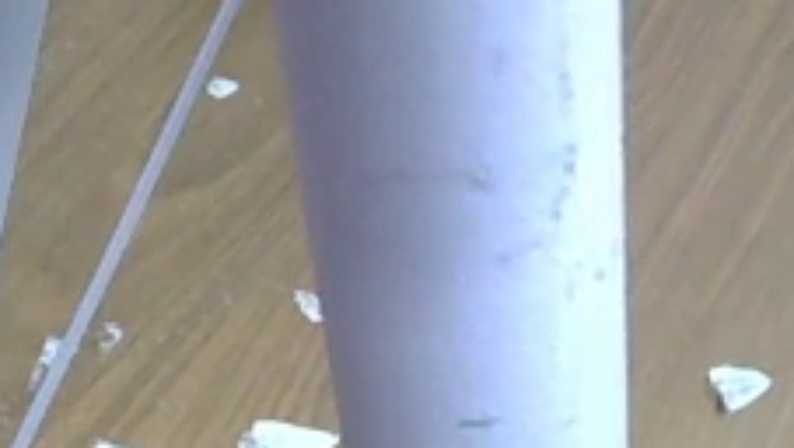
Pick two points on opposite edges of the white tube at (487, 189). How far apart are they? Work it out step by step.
Actual size ≈ 1.4 cm
Endpoints: (305, 192), (620, 188)
Size in the image = sqrt((620 - 305)^2 + (192 - 188)^2) = 315 px
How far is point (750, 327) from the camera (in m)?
0.362
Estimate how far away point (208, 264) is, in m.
0.311
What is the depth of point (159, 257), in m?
0.307
